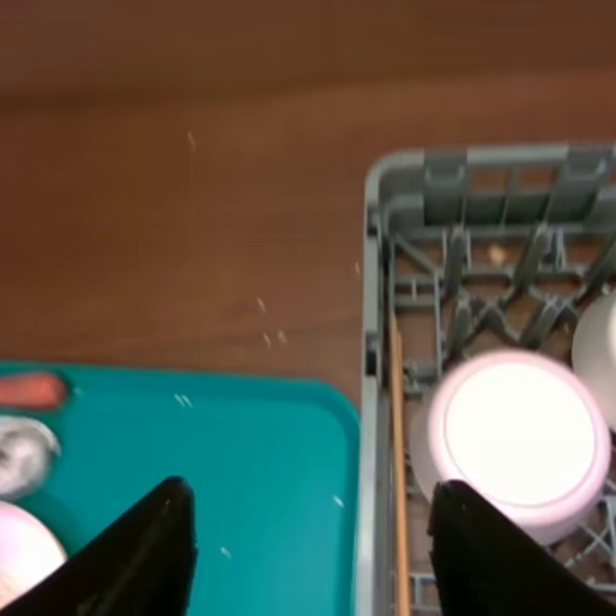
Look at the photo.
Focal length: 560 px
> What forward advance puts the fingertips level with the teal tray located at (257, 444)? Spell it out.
Twenty-seven centimetres.
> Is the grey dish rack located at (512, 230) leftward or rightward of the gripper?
Right.
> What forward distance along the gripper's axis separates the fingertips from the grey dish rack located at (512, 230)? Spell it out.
Thirty-six centimetres.
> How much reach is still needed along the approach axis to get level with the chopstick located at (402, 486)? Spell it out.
Twenty-one centimetres.
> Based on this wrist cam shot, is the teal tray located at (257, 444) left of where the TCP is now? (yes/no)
Yes.
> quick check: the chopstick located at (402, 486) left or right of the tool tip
Right.
